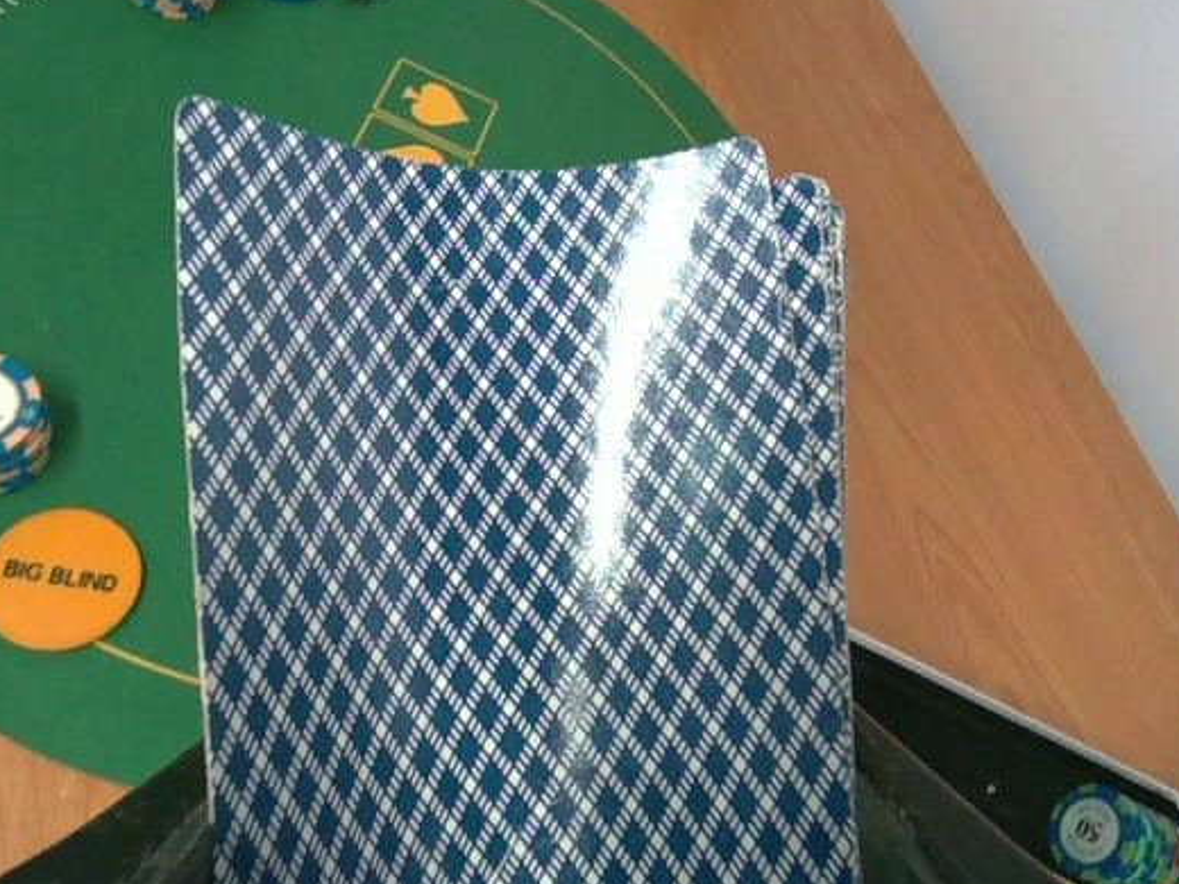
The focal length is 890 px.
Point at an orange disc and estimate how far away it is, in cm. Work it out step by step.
Location: (62, 576)
Endpoints: (60, 508), (60, 649)
Apparent size = 649 - 508 = 141 px
Physical size ≈ 4.9 cm
Depth = focal length × physical size / apparent size = 890 × 4.9 / 141 = 30.9 cm
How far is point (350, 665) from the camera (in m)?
0.071
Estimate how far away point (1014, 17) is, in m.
0.590
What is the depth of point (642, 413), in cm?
8.0
